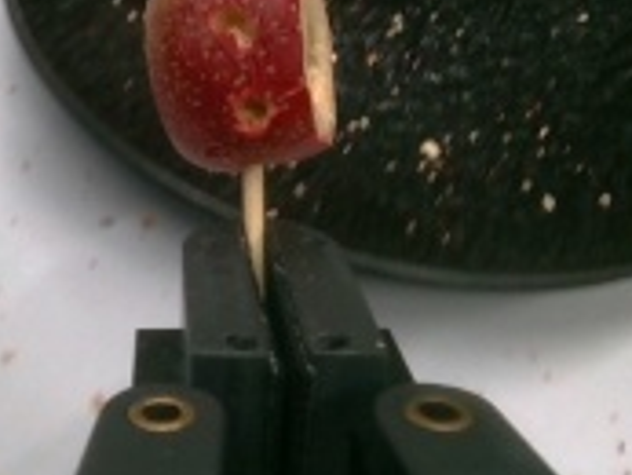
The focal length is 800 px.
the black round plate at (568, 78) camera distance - 0.23 m
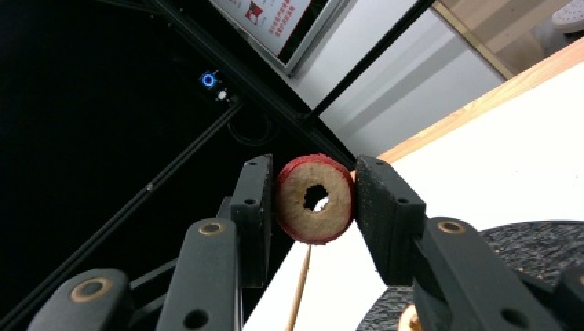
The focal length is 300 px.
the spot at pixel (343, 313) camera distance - 0.29 m
